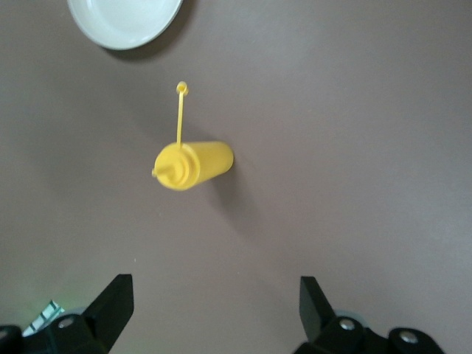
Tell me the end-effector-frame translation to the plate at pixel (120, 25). 6.5 inches to the left, 10.3 inches up, 11.9 inches forward
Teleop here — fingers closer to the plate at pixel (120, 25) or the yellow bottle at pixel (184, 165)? The yellow bottle
